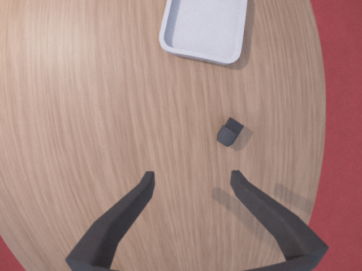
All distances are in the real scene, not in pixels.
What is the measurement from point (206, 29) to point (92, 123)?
172mm

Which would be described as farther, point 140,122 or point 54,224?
point 54,224

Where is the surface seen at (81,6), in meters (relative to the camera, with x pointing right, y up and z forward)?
(-0.125, 0.163, 0.165)

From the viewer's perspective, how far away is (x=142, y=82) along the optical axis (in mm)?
192

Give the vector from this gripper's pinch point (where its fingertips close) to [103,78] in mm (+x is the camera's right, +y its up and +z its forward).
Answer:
(-100, 103, 37)

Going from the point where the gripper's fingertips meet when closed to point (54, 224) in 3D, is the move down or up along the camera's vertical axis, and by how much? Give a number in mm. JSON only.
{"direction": "down", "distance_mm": 116}

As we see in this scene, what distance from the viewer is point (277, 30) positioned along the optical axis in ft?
0.594

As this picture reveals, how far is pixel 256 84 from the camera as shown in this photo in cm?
19.6

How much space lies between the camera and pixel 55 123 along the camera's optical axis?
0.647 feet

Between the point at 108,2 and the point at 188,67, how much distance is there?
132 millimetres

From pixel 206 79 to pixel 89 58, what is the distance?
14.0 cm

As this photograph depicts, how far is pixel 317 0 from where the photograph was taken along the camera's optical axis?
29.98 inches

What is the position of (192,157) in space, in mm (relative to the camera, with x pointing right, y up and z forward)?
(14, -26, 213)

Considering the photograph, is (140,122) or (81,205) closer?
(140,122)

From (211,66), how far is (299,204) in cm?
25.8

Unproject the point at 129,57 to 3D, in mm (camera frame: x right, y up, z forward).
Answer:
(-58, 87, 185)

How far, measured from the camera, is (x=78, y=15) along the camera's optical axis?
6.60 inches

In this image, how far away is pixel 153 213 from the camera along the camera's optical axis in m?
0.230

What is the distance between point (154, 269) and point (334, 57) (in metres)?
1.484

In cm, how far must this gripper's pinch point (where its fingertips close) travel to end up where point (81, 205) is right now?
18.4

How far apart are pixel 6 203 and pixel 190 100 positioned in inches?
15.76

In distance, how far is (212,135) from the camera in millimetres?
208

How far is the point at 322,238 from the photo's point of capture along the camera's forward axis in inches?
48.80

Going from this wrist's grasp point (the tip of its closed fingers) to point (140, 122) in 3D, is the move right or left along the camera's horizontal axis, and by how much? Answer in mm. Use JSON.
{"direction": "left", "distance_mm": 56}
